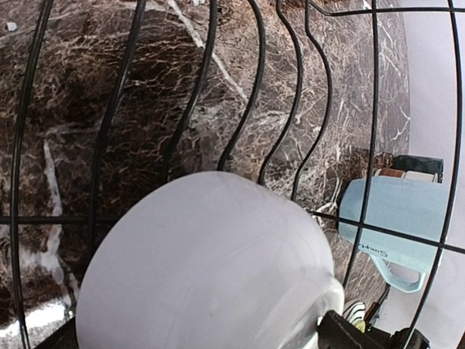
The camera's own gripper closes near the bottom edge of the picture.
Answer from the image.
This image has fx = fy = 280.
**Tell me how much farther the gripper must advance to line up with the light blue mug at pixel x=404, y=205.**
10.8 cm

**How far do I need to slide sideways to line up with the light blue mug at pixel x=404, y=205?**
17.2 cm to the right

